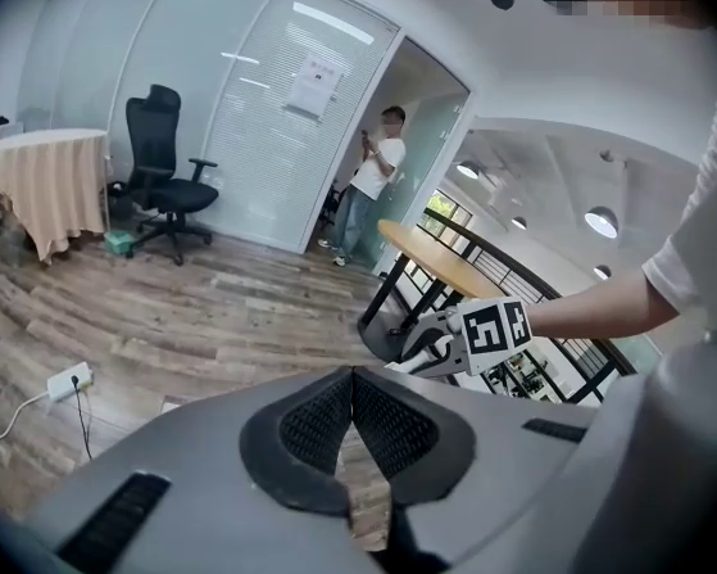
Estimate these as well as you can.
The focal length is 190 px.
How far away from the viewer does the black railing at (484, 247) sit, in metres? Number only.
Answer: 1.424
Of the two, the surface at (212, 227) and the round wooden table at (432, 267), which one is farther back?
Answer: surface at (212, 227)
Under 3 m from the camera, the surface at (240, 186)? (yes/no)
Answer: Yes.
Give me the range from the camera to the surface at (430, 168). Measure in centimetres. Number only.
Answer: 168.1
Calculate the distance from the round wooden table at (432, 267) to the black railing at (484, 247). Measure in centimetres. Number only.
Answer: 100.4
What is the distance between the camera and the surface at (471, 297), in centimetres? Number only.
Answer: 74.2
